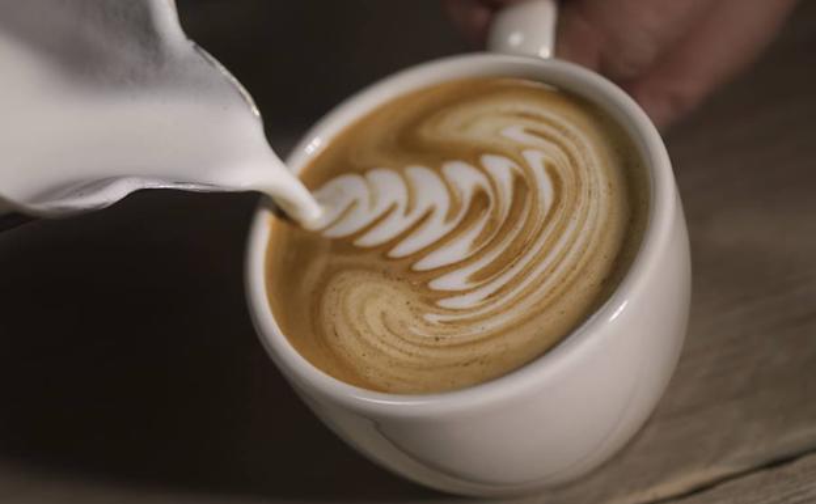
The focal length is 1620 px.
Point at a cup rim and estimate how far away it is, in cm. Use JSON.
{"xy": [571, 339], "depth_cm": 31.2}
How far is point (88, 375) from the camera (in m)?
0.41
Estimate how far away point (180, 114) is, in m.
0.35
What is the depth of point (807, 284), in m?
0.38
